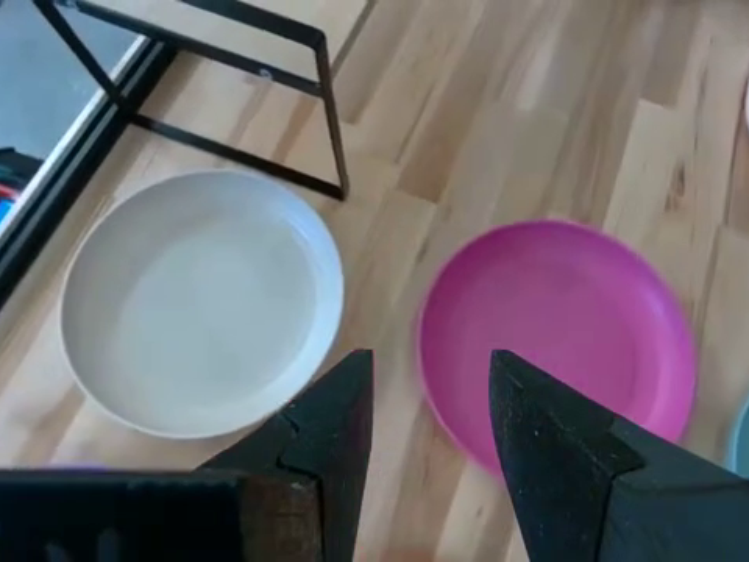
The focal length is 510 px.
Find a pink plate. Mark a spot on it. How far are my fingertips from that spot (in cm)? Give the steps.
Where the fingertips would meet: at (438, 373), depth ≈ 11.0 cm
Pink plate: at (546, 294), depth ≈ 39.1 cm
Ahead = object depth − fingertip depth = 39.1 − 11.0 = 28.1 cm
Right of the fingertips ≈ 11.0 cm
Down from the fingertips ≈ -1.2 cm
Total distance = √(ahead² + right² + down²) = √(28.1² + 11.0² + (-1.2)²) = 30.2 cm
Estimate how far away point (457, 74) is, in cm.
46.3
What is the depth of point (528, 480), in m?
0.083
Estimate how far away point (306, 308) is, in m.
0.378
